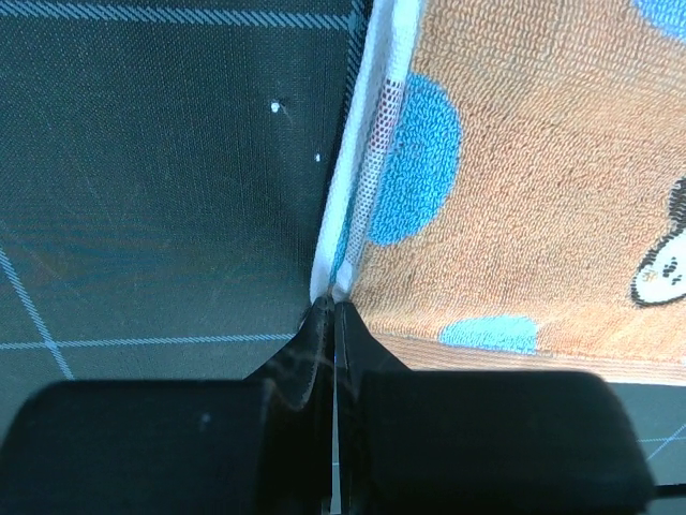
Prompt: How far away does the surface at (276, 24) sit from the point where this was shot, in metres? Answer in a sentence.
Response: The estimated depth of the surface at (276, 24) from the camera is 0.10 metres.

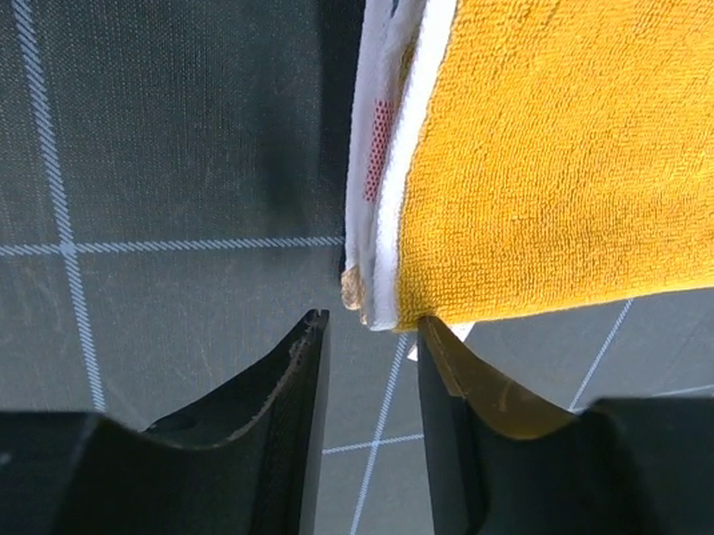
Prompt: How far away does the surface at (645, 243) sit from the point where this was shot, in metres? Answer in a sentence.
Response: The estimated depth of the surface at (645, 243) from the camera is 0.17 metres.

